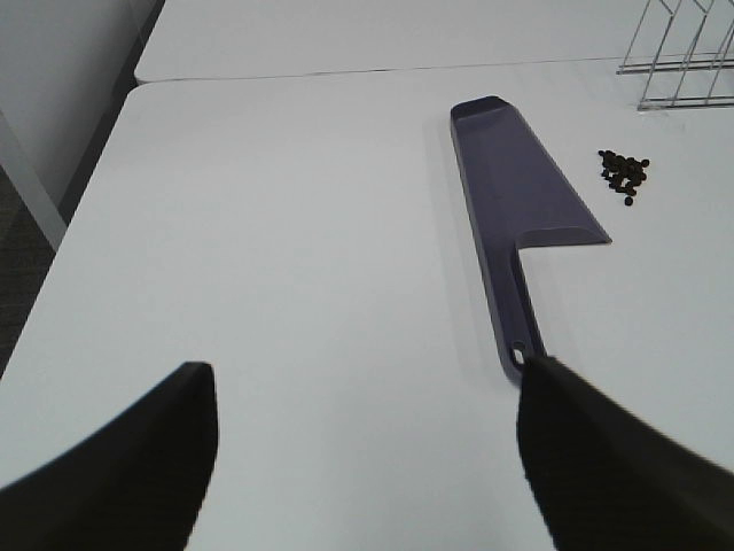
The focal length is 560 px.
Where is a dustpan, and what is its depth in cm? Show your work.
Position in the image: (516, 207)
Edges: (475, 248), (596, 221)
Size in the image = √((596 - 475)² + (248 - 221)²) = 124 px
Physical size ≈ 11.0 cm
Distance from the camera = focal length × physical size / size in the image = 560 × 11.0 / 124 = 49.7 cm
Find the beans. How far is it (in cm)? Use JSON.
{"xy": [625, 171], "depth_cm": 53.1}
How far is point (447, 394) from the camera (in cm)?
39.1
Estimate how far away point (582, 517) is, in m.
0.09
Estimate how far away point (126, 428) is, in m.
0.09
